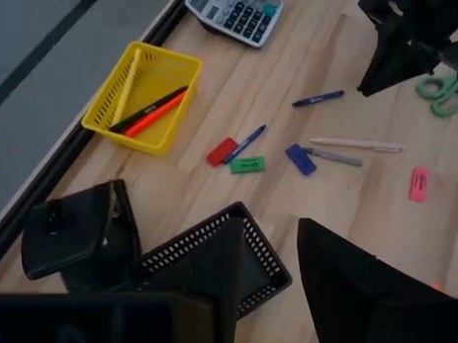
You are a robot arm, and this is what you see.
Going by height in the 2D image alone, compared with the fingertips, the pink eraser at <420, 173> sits higher.
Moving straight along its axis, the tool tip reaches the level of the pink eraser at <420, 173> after 13.6 in.
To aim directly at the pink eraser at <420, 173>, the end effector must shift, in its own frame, down.
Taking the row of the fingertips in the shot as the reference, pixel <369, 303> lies below it.
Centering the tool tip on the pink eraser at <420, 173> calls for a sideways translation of 9.6 in right.
